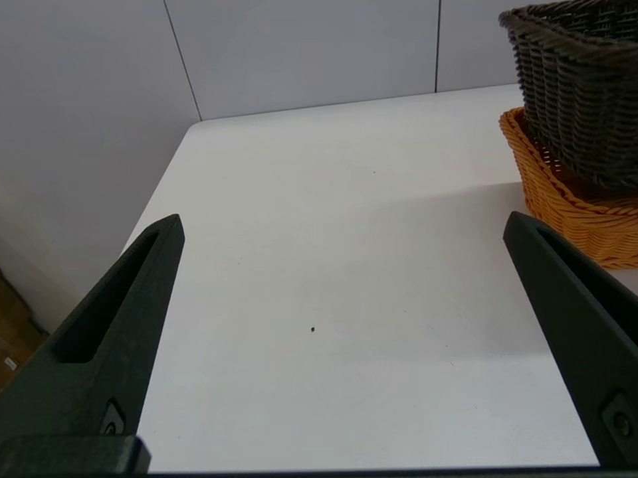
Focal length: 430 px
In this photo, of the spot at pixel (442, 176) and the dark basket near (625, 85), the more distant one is the spot at pixel (442, 176).
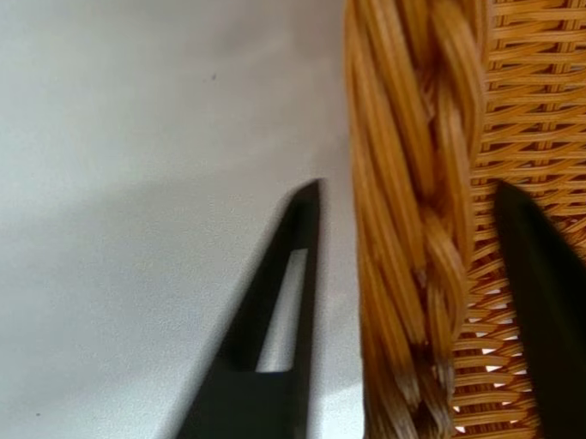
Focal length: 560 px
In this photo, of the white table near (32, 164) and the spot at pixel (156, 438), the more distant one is the spot at pixel (156, 438).
